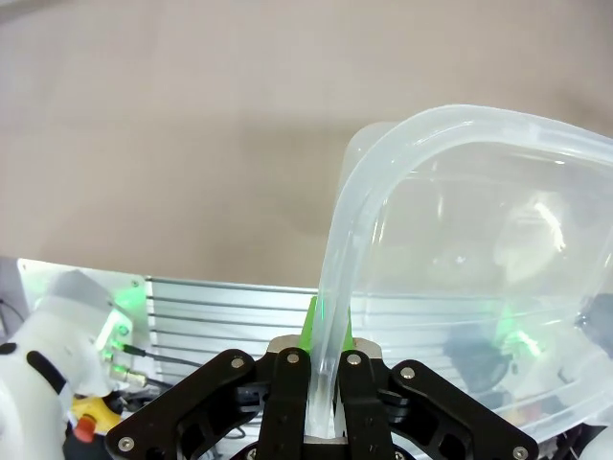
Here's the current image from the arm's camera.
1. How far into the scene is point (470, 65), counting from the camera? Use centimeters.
27.3
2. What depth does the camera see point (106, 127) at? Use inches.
10.3
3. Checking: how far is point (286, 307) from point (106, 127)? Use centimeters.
34.3
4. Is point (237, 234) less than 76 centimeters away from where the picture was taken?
Yes.
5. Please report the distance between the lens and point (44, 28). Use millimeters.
216
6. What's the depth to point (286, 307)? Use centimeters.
49.9
